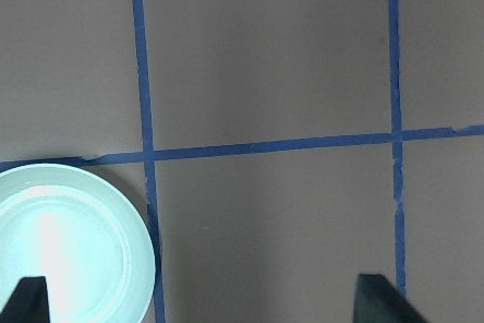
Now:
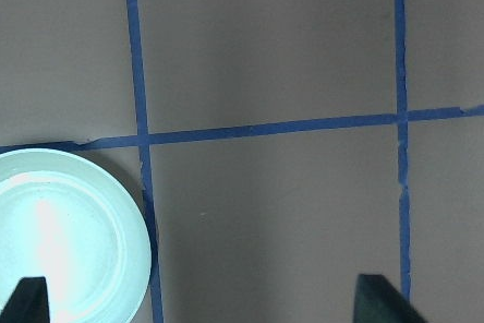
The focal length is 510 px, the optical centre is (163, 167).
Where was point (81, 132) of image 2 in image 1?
[89, 148]
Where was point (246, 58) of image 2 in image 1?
[248, 79]
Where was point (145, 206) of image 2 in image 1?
[150, 220]
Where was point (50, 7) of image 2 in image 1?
[61, 28]
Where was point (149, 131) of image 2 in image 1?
[154, 148]
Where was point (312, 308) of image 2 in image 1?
[310, 320]
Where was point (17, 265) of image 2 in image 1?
hidden
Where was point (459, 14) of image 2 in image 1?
[450, 39]
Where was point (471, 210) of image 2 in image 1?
[464, 226]
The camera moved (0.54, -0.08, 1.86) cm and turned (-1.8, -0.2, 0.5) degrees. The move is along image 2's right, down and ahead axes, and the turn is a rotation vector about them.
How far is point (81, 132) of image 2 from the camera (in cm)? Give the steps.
In image 1: (89, 148)
Lens distortion: small
Corrected for the turn = (89, 148) rotated by (1.8, 0.2, -0.5) degrees = (90, 133)
Parallax in x = 90 - 81 = 9 px, too small to triangulate
Estimated depth ~ 46.6 cm
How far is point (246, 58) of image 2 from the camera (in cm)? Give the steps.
In image 1: (248, 79)
Lens distortion: small
Corrected for the turn = (248, 79) rotated by (1.8, 0.2, -0.5) degrees = (249, 62)
Parallax in y = 62 - 58 = 4 px, too small to triangulate
Estimated depth ~ 46.1 cm
